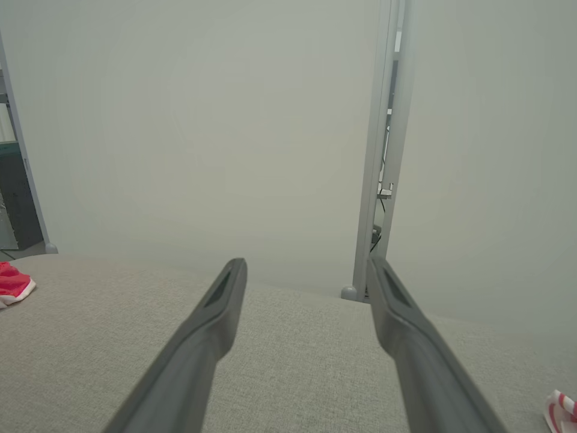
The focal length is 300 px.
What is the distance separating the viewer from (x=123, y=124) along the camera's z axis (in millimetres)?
770

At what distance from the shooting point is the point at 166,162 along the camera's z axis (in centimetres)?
76.4

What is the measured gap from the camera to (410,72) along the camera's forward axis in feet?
1.872

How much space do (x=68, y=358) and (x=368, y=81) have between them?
62.9cm

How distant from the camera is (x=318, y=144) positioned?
0.649 m

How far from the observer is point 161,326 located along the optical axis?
0.341 metres

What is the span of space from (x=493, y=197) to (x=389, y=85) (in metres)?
0.303

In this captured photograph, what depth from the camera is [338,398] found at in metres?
0.244

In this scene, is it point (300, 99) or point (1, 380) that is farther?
point (300, 99)

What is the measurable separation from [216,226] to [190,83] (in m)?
0.332

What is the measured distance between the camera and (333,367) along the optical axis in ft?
0.925

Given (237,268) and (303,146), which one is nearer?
(237,268)

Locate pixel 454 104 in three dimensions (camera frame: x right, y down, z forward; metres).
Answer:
(0.312, -0.210, 0.558)

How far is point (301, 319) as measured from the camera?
36.7cm

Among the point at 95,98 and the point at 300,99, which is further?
the point at 95,98

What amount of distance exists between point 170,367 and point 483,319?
0.762 meters

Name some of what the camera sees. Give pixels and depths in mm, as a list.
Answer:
- pale post (383, 150): 626 mm

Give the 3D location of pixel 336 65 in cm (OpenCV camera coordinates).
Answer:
(9.6, -29.5, 60.2)
